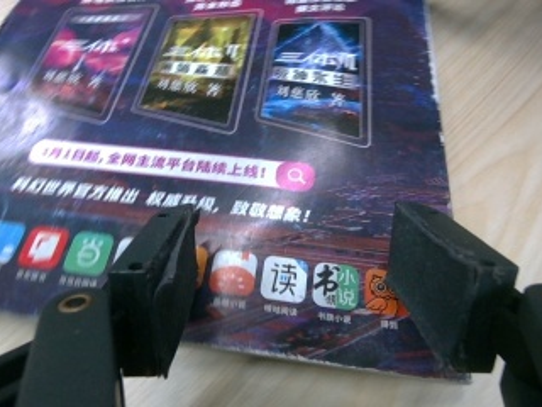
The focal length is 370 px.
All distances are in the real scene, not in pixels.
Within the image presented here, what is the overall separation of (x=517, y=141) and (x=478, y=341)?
0.323 ft

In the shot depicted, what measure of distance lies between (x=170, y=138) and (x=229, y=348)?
0.069 m

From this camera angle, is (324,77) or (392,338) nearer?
(392,338)

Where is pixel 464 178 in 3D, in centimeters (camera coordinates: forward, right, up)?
(12.8, 6.7, 0.8)

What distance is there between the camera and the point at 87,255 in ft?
0.354

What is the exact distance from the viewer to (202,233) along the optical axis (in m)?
0.101

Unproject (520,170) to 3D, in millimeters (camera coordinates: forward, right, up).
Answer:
(129, 88, 12)

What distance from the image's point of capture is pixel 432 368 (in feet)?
0.296

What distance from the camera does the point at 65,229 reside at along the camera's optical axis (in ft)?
0.395

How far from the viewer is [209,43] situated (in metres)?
0.151

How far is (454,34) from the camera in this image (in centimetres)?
16.4

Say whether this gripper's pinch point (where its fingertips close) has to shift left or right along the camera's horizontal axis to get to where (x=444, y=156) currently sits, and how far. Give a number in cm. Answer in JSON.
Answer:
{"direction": "right", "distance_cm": 5.0}

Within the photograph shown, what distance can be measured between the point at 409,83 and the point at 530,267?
74mm

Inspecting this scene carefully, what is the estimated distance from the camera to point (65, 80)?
150 millimetres

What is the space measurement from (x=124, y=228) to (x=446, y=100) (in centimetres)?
12.8

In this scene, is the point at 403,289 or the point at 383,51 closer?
the point at 403,289

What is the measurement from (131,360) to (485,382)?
81 millimetres

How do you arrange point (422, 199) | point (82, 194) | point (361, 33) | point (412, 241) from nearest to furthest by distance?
point (412, 241), point (422, 199), point (82, 194), point (361, 33)

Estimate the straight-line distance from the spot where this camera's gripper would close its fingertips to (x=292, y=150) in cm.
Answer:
2.4

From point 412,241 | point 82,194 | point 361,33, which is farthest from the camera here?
point 361,33

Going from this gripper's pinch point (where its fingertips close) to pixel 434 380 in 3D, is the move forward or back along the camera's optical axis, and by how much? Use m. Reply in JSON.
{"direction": "back", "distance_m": 0.019}

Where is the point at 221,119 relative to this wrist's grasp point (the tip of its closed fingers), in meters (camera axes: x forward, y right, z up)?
(0.011, -0.025, 0.036)

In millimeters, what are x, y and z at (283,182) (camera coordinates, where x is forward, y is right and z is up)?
(107, 4, 6)

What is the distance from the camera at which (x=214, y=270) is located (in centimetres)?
9.7

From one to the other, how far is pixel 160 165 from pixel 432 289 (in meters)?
0.086

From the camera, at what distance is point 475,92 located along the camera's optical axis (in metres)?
0.148

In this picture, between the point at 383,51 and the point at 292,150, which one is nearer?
the point at 292,150
